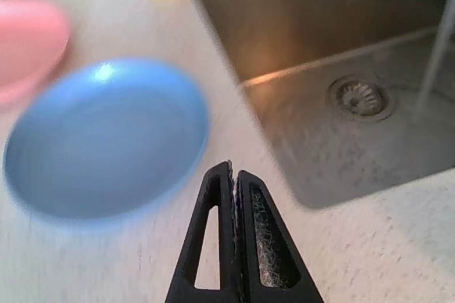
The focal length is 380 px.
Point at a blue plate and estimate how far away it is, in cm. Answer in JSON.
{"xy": [106, 139], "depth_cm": 39.2}
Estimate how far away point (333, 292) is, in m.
0.278
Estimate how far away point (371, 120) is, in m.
0.655
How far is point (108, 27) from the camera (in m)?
0.510
